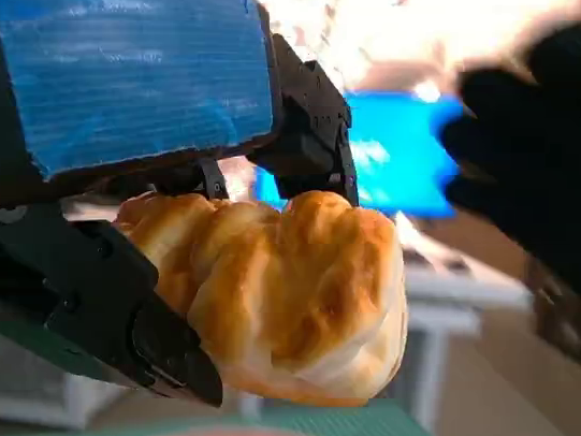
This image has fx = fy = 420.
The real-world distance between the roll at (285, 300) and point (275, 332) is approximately 0.9 centimeters.
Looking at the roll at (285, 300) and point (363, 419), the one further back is point (363, 419).
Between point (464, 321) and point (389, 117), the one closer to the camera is point (464, 321).
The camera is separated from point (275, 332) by 11.8 centimeters.
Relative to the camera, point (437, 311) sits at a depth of 105.8 centimeters.
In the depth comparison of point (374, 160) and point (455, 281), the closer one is point (455, 281).
